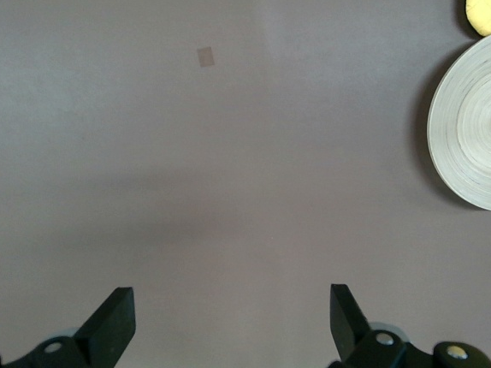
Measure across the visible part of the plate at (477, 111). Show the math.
Actual size ≈ 26.3 cm
Edges: (476, 43), (476, 205)
Apparent size = 205 - 43 = 162 px
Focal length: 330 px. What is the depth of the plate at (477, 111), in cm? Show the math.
Depth = focal length * actual size / apparent size = 330 * 26.3 / 162 = 53.6 cm
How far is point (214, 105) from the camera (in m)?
0.554
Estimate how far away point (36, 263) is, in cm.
60.1
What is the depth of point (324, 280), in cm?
60.8
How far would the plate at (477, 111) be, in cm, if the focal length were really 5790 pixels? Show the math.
Depth = focal length * actual size / apparent size = 5790 * 26.3 / 162 = 940.0 cm
